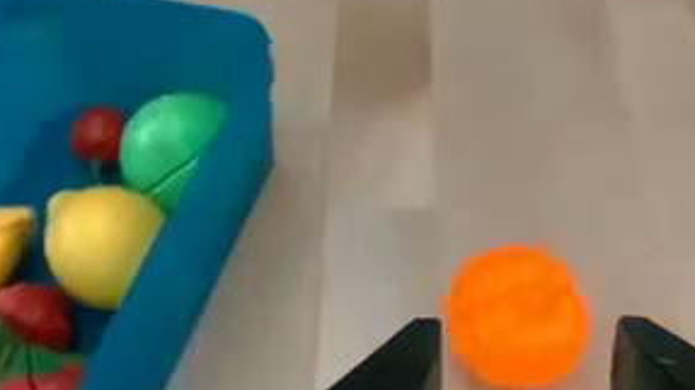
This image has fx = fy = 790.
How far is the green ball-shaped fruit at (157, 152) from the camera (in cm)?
30.4
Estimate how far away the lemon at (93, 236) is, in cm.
27.7
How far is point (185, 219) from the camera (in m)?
0.258
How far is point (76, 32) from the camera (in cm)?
32.8
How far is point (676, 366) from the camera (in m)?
0.086
